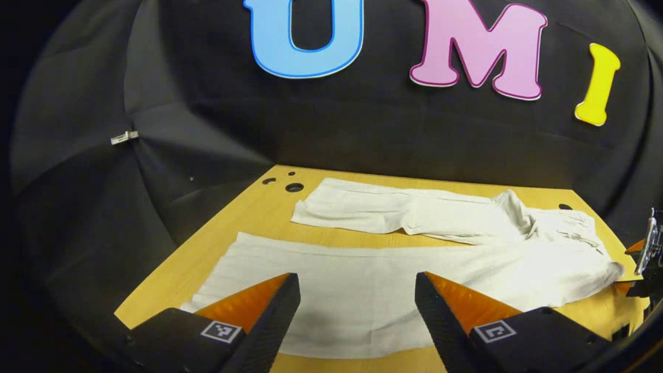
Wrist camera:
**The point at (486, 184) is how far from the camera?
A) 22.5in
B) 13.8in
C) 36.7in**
A

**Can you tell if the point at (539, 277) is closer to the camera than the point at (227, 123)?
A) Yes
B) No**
A

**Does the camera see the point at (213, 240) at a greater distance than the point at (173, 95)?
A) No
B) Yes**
A

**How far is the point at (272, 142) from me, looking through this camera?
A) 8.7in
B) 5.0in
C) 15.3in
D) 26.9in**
D

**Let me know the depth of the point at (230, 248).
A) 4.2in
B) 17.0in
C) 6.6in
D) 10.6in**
B

